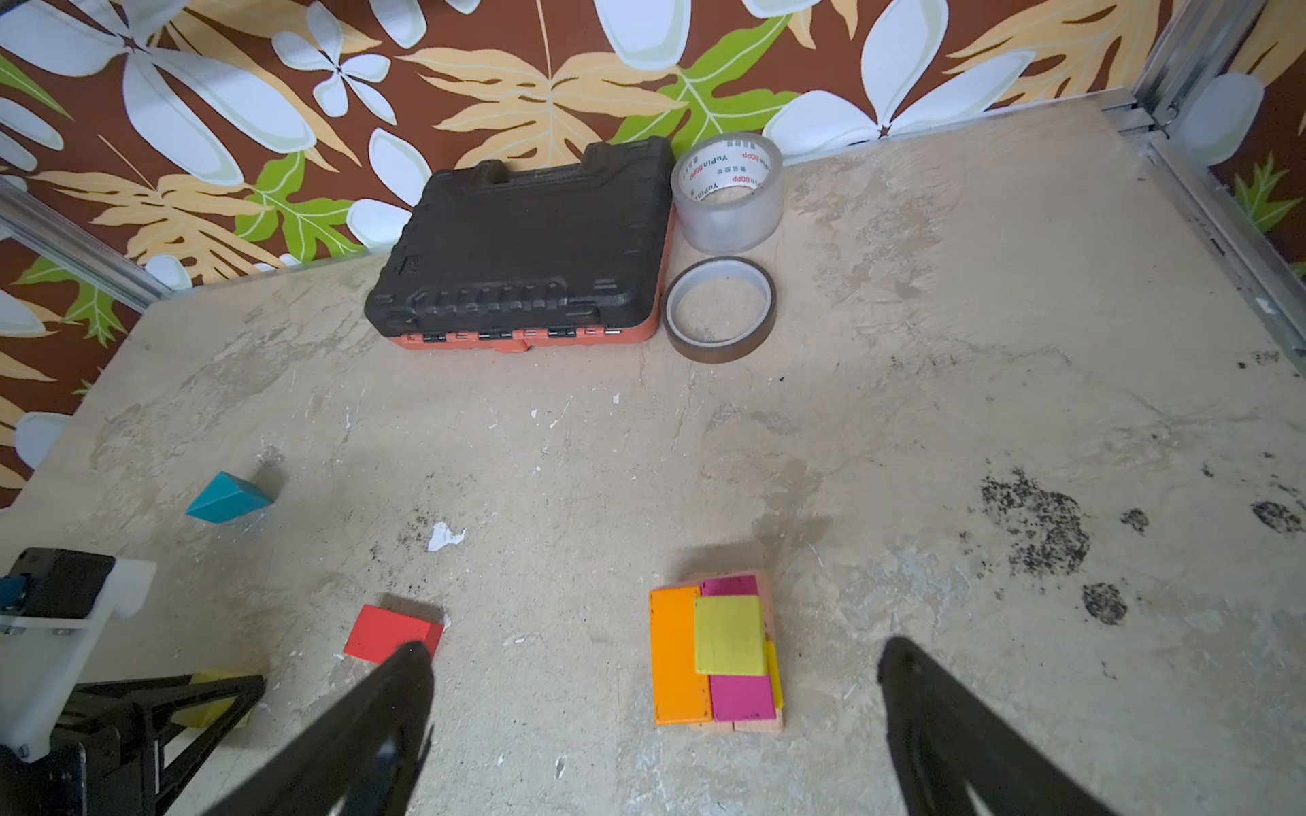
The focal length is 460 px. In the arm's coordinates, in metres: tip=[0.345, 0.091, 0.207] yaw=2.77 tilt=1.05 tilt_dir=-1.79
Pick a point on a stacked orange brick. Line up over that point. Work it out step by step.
Stacked orange brick: at (681, 672)
Spot straight below the gripper: (729, 692)
Gap right in the image ≈ -0.024 m
Gap up in the image ≈ 0.009 m
Image right, in the arm's axes = (cos(yaw), sin(yaw)) = (cos(2.77), sin(2.77)) = (-0.932, 0.363)
Image up, in the arm's axes = (-sin(yaw), cos(yaw)) = (-0.363, -0.932)
Move = gap right × image right + gap up × image up = -0.024 × (-0.932, 0.363) + 0.009 × (-0.363, -0.932) = (0.019, -0.017) m
Target = tip + move = (0.345, 0.091) + (0.019, -0.017) = (0.364, 0.074) m
Length of the move = √(0.019² + (-0.017)²) = 0.025 m
Lined up before moving (within 0.02 m)? 0.025 ≥ 0.02, so no
